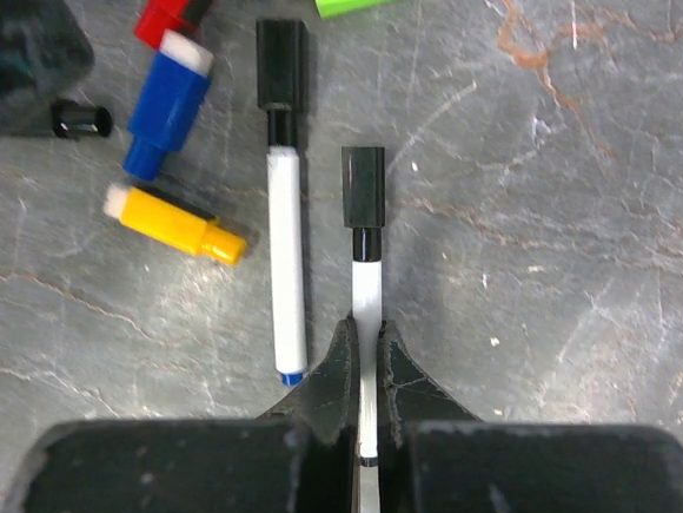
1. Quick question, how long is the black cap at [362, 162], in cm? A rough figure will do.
Roughly 2 centimetres
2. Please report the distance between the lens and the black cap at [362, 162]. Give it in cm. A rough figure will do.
Roughly 13 centimetres
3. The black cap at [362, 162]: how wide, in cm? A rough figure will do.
Roughly 1 centimetre
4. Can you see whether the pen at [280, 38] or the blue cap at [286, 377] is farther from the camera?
The blue cap
